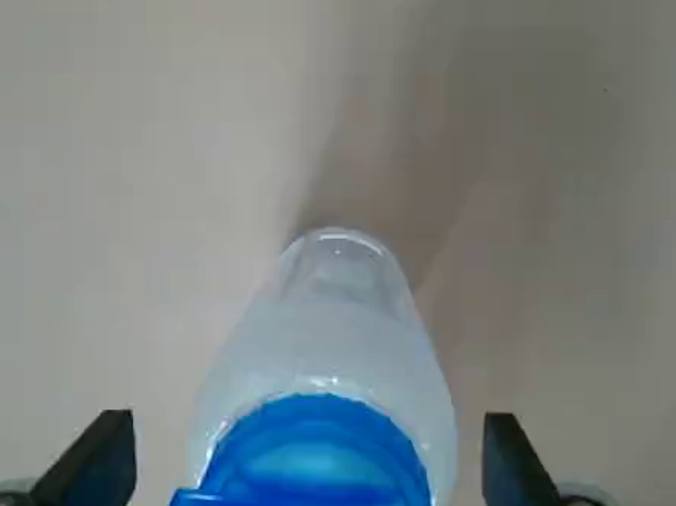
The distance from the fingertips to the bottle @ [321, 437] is 1.3 cm.
